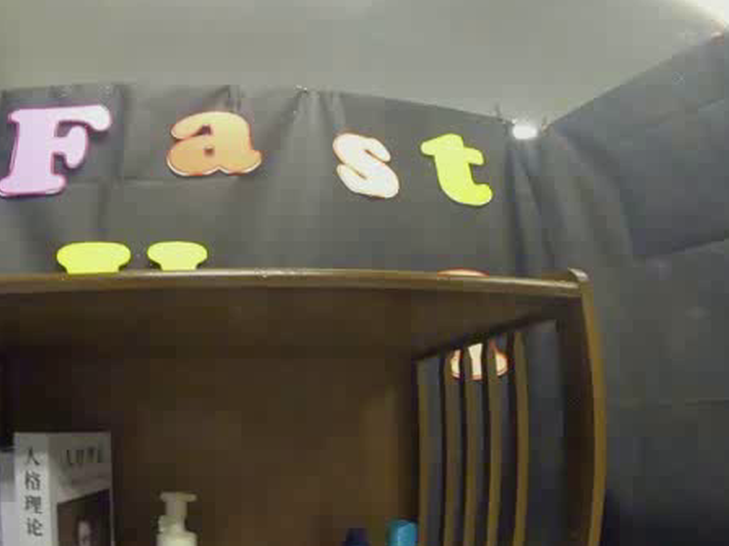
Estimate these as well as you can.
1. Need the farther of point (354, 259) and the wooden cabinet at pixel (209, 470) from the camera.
Point (354, 259).
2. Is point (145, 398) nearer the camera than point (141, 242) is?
Yes.
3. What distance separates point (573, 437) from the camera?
14.8in.
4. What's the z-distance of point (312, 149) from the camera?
55.4in.
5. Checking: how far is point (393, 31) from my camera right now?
92.1in.
